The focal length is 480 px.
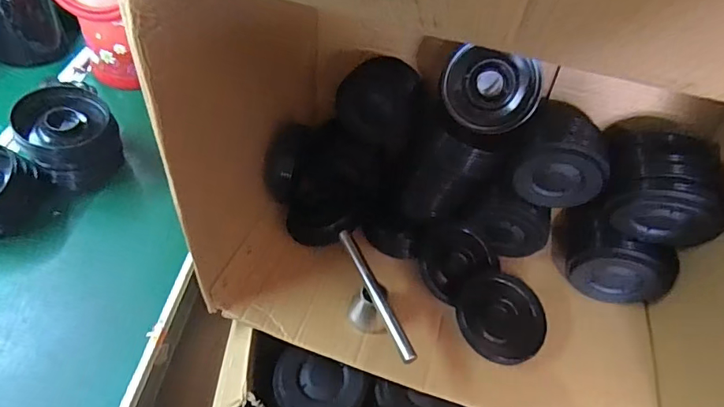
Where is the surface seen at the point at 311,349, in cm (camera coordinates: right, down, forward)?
(-6.6, 19.2, 63.8)

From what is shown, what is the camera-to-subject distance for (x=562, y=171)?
62.5cm

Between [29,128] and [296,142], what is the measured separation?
1.228ft

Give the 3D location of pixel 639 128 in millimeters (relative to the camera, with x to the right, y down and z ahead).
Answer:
(367, -99, 640)

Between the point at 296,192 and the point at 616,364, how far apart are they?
0.50m

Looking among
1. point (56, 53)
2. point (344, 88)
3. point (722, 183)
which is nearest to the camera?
point (722, 183)

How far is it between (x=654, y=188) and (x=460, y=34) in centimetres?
32.5

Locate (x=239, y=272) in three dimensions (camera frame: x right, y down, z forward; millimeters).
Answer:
(-171, 96, 674)

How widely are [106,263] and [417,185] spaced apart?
0.46m

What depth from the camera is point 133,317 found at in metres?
0.63

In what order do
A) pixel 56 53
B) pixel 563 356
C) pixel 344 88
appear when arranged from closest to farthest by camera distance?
pixel 563 356 < pixel 344 88 < pixel 56 53

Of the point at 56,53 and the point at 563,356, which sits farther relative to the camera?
the point at 56,53

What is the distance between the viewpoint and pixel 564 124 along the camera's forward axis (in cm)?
65.3

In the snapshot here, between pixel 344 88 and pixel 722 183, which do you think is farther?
pixel 344 88

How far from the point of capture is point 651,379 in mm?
616

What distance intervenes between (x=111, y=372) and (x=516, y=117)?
59.3 cm

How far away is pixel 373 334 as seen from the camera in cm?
64.9

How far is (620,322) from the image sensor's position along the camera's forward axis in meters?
0.66

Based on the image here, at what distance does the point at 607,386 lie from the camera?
61.4 cm

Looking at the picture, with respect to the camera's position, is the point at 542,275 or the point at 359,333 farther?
the point at 542,275

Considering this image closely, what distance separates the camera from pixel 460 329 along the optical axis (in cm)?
64.5

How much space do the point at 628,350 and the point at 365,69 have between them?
1.728ft

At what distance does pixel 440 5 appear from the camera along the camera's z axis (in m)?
0.68
